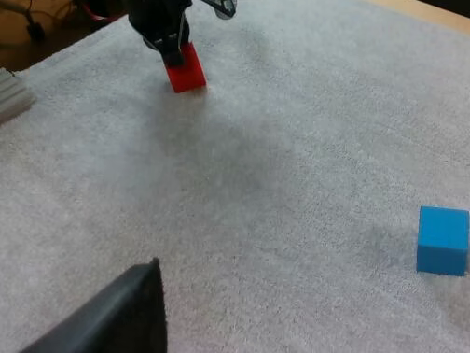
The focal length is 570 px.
narrower than 2 cm, the blue cube?
[A] No
[B] Yes
A
